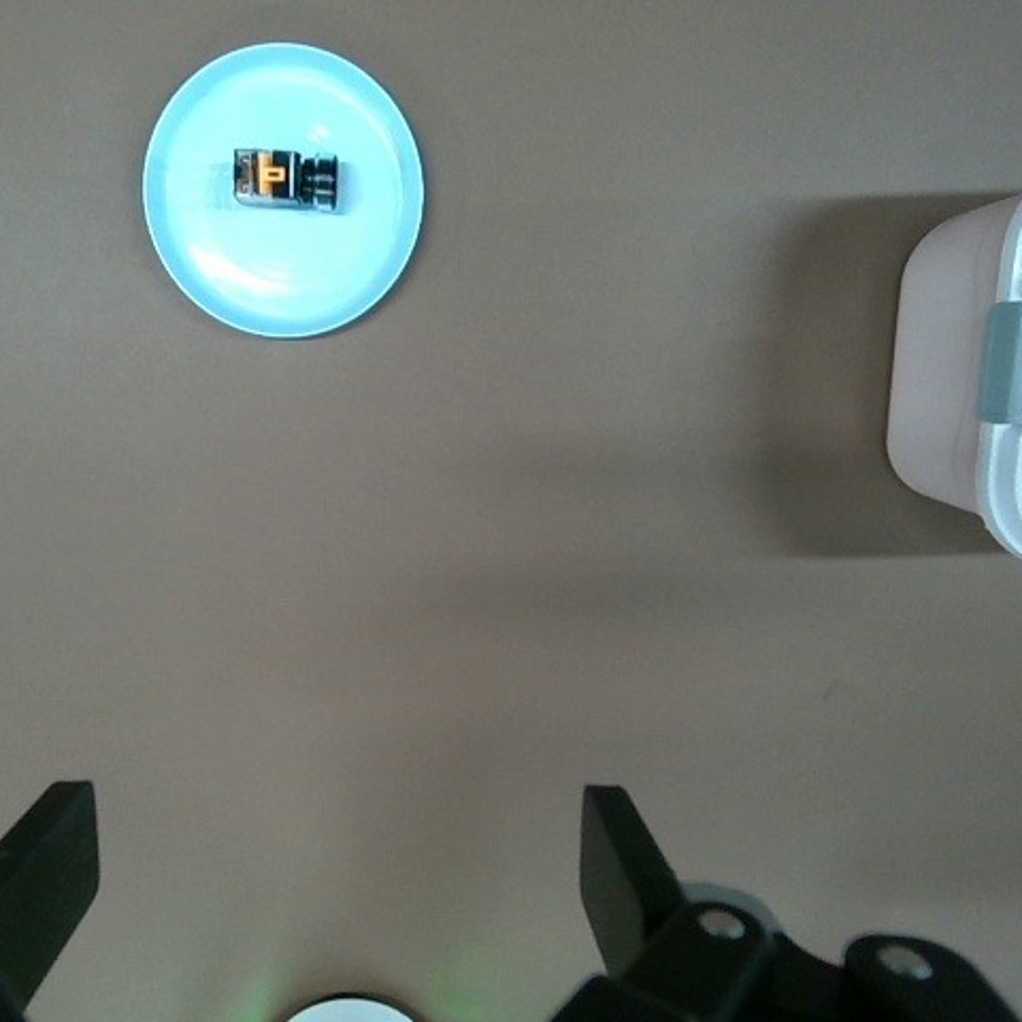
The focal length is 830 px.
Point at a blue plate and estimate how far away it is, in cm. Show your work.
Location: (277, 265)
Edge pixels: (284, 43), (284, 337)
Span in the image = 337 - 43 = 294 px
True span ≈ 18.6 cm
Depth = focal length * true span / span in the image = 830 * 18.6 / 294 = 52.5 cm
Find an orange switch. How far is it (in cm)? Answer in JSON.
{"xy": [286, 177], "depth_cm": 52.3}
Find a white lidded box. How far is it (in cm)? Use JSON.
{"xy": [1001, 384], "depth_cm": 44.6}
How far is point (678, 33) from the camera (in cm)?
54.7
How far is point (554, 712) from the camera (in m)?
0.642
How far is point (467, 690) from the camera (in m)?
0.637
